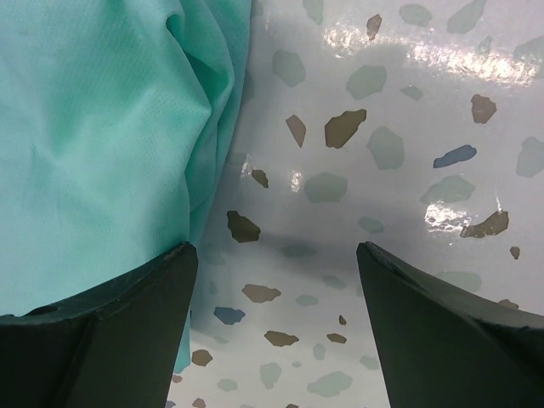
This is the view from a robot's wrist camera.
How close are the fingertips to the teal fabric seen at 121,93, distance-wise? Tell me briefly.
Around 8.8 cm, I'd say.
